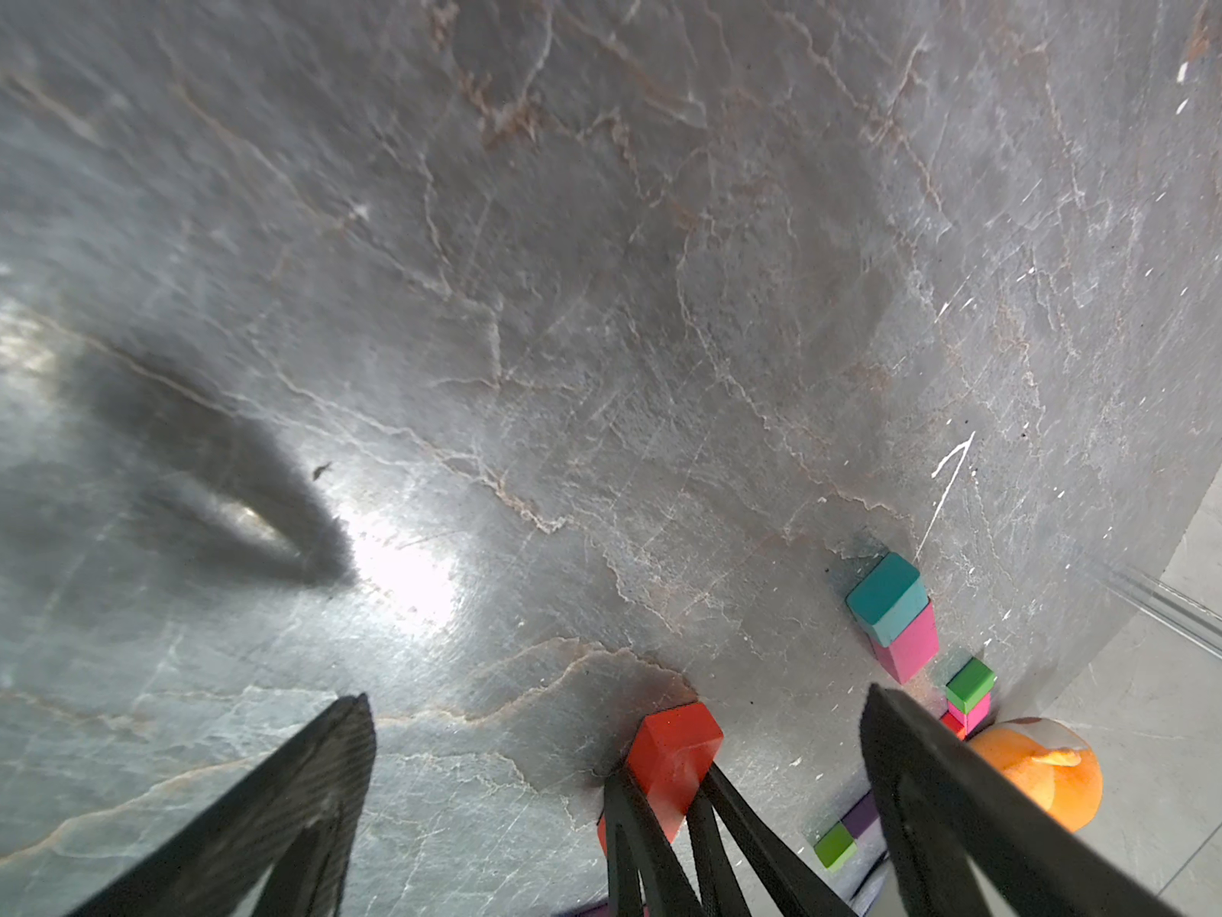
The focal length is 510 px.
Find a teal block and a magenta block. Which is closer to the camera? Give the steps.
Teal block: at (888, 600), depth ~ 21.4 cm
Magenta block: at (908, 654), depth ~ 24.8 cm
Compare the depths: 21.4 < 24.8
Closer: teal block
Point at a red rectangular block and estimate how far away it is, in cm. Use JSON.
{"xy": [679, 737], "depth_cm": 18.1}
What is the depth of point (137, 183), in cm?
6.5
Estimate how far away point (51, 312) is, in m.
0.066
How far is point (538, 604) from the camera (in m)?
0.133
